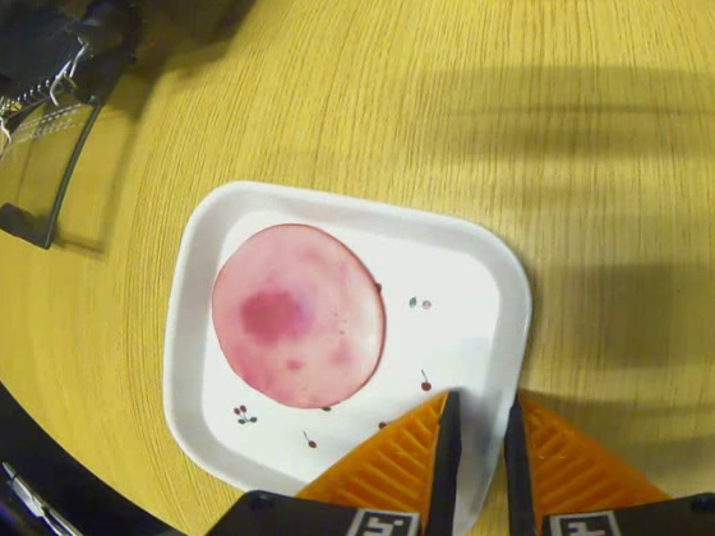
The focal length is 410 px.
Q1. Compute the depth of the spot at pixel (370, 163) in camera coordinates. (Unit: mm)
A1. ~168 millimetres

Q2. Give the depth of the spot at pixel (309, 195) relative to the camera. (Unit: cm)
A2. ~16.2 centimetres

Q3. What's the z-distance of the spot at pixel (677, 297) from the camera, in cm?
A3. ~11.1 centimetres

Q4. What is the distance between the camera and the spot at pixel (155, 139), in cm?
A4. ~25.0 centimetres

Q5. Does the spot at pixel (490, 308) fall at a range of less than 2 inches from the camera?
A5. nope

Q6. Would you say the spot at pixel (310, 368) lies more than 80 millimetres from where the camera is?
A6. yep

